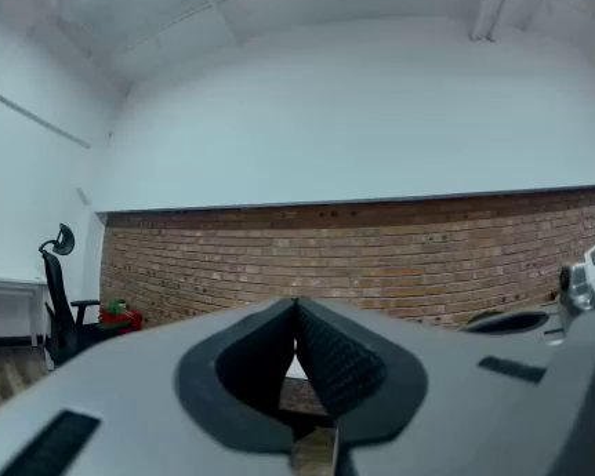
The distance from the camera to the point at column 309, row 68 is 1.20 m.
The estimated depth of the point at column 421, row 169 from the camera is 1.00 m.
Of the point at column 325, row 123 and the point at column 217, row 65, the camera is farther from the point at column 217, row 65.
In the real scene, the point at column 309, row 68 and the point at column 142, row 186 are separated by 1.65 m, point to point.
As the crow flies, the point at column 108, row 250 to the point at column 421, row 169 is 2.74 m.
